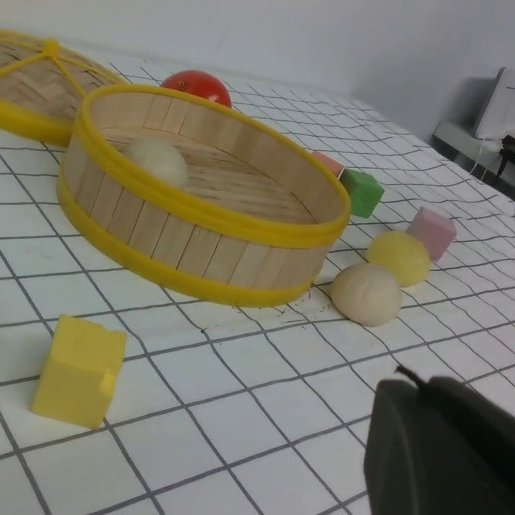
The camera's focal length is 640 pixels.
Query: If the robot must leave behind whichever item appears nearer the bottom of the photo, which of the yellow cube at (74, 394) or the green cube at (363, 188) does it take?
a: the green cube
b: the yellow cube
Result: a: the green cube
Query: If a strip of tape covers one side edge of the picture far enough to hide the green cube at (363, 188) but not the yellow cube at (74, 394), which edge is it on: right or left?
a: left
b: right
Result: b: right
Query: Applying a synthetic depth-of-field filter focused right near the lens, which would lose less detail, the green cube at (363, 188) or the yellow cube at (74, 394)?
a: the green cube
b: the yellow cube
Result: b: the yellow cube
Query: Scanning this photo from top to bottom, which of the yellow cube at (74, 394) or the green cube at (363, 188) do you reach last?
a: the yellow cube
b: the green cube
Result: a: the yellow cube
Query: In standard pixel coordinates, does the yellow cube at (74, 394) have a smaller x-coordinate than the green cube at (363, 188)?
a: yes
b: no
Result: a: yes
